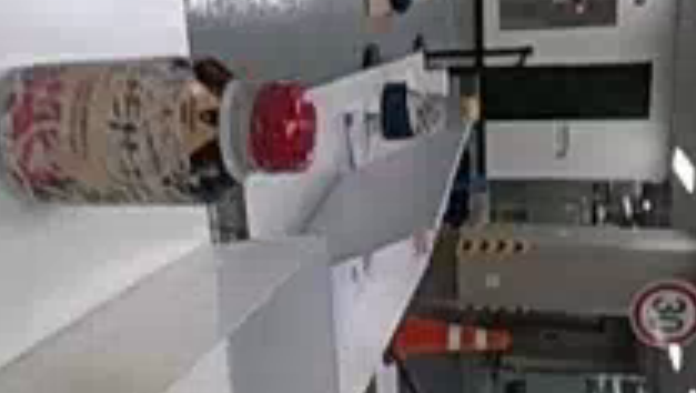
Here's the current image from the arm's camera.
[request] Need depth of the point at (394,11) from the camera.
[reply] From the viewpoint of this photo, the point at (394,11) is 501.2 cm away.
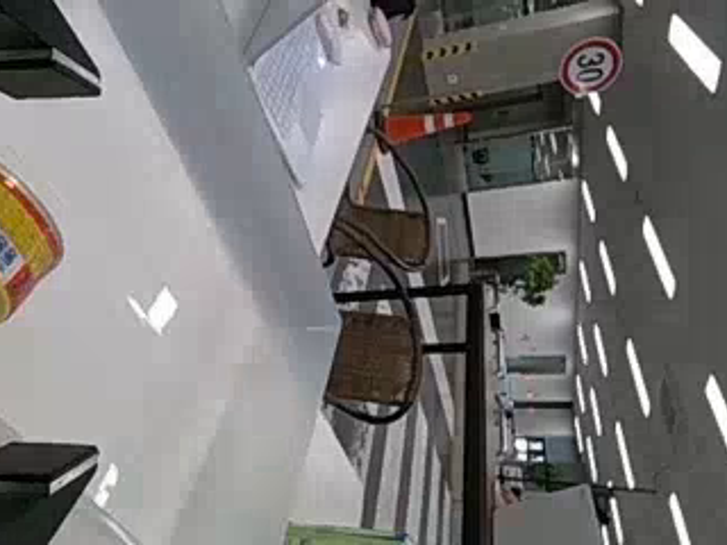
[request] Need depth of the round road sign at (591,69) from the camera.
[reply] From the viewpoint of this photo, the round road sign at (591,69) is 418.1 cm away.
